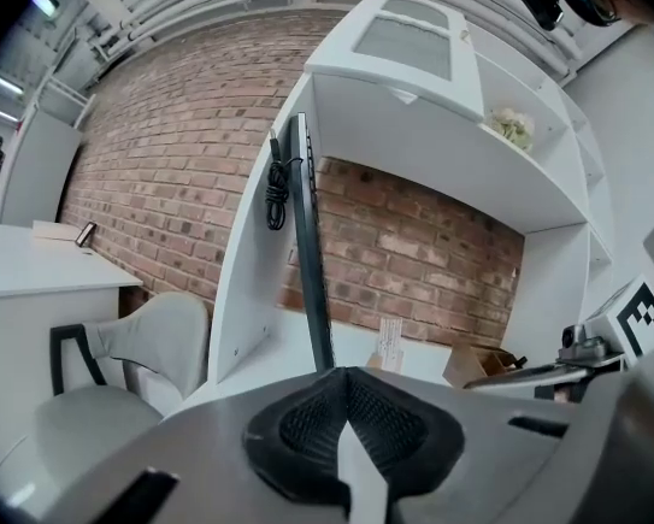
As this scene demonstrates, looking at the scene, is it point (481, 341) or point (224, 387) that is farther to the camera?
point (481, 341)

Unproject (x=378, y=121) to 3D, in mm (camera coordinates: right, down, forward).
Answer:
(93, -273, 297)

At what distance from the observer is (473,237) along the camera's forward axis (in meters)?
0.496

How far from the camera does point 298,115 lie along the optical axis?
0.757 feet

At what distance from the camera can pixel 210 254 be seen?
54.3cm

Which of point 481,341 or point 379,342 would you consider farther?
point 481,341

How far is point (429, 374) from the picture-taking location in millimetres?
396

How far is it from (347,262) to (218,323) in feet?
1.215

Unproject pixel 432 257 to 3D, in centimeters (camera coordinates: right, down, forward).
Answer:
(32.1, -1.9, 50.2)

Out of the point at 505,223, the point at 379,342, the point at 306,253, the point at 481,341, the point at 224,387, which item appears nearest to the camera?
the point at 306,253

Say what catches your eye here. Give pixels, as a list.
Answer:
- coiled black cable (275, 190)
- keyboard (307, 263)

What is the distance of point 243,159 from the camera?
55.4cm

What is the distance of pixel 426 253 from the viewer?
1.652 feet

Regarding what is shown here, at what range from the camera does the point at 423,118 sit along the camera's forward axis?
25.1 centimetres

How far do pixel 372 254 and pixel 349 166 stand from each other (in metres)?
0.281

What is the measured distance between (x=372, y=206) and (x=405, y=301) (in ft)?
0.981

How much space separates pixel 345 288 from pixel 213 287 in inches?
16.38

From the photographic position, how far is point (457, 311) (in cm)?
48.6
